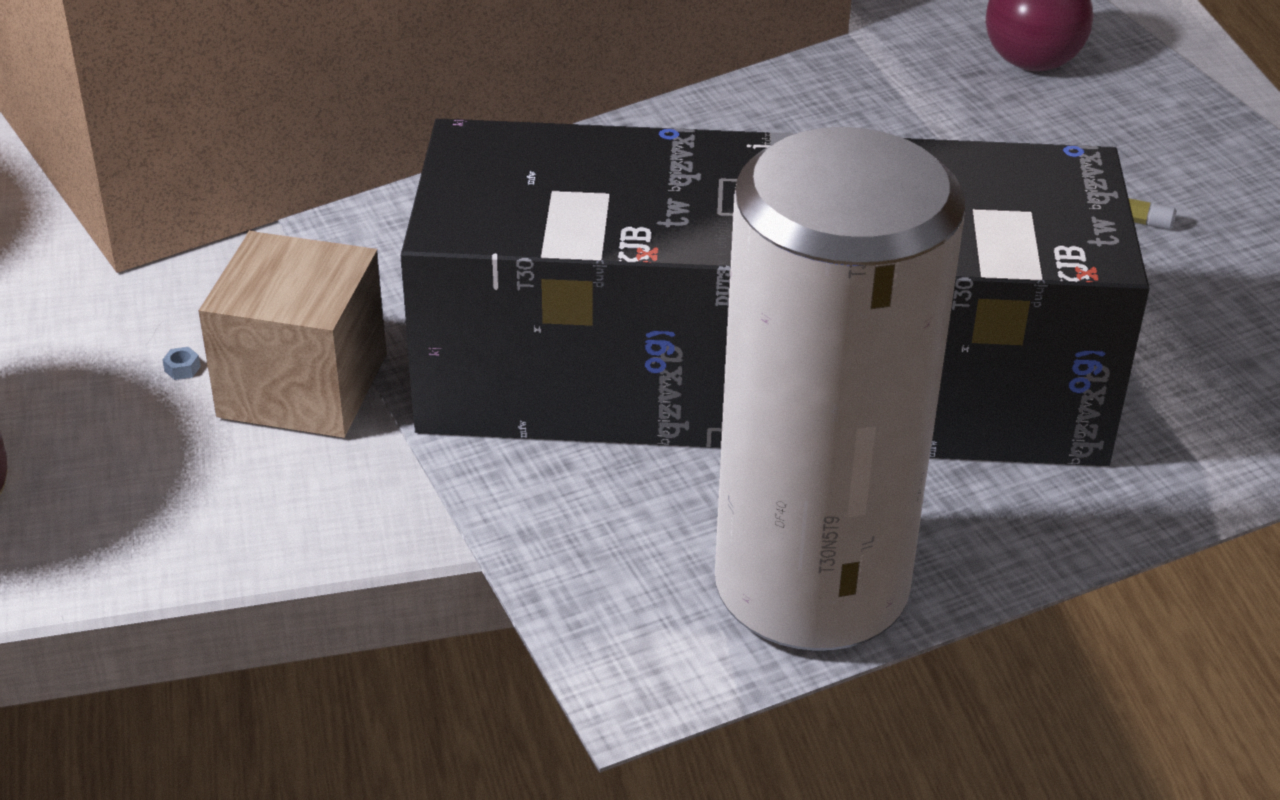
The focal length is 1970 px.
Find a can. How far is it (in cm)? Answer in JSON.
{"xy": [832, 381], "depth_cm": 45.7}
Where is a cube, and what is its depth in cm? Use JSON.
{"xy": [294, 333], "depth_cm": 56.2}
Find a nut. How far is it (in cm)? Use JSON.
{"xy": [181, 363], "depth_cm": 60.4}
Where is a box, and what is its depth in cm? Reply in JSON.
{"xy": [634, 289], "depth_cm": 54.6}
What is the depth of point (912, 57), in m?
0.757
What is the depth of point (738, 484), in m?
0.496
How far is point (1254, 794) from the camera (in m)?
1.465
